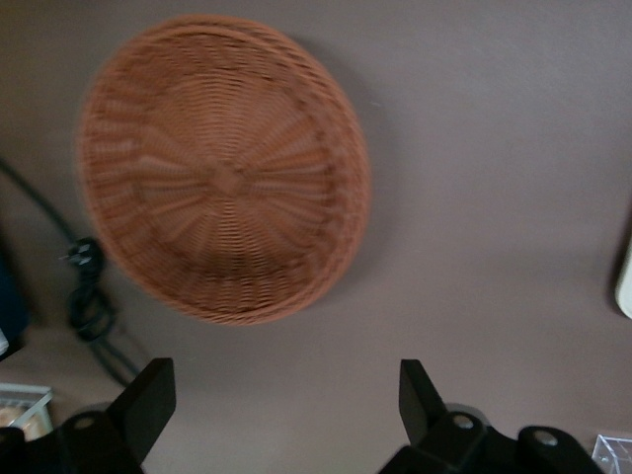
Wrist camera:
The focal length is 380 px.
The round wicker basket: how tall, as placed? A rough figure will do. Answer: Its top is 58 millimetres up.
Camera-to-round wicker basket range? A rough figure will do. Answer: 402 millimetres or so.
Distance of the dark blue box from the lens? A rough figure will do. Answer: Around 474 millimetres.
